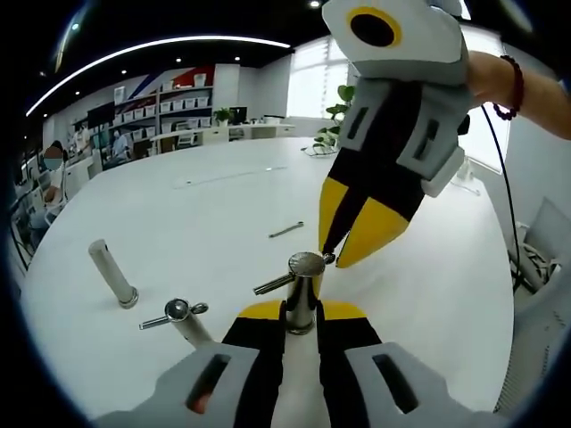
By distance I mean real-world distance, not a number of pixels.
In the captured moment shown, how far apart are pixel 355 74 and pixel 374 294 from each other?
3214 mm

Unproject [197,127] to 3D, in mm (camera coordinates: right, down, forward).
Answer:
(-2697, -2407, 4148)

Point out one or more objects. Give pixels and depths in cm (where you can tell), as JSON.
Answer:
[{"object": "white table", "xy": [224, 205], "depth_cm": 28.4}, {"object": "bare metal pin", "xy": [111, 272]}, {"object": "loose cotter pin", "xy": [285, 230], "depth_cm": 23.5}, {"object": "held metal pin", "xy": [303, 283], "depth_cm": 9.5}]

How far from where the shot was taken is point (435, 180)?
0.246 feet

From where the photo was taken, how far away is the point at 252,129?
153.26 inches

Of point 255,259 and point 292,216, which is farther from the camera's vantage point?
point 292,216

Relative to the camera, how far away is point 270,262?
18.4 cm

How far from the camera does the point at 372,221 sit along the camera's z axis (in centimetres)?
9.3

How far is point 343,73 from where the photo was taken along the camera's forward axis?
245.9 centimetres

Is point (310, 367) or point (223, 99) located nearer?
point (310, 367)

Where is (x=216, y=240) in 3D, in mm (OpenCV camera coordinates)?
(-96, 27, 208)

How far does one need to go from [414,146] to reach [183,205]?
319 millimetres

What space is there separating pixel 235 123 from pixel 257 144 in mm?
2930

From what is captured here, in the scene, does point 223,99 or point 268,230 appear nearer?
point 268,230

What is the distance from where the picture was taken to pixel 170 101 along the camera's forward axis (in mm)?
3356

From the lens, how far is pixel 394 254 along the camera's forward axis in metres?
0.20

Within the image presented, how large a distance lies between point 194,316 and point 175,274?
113 millimetres

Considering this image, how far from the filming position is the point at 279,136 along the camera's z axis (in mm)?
3154
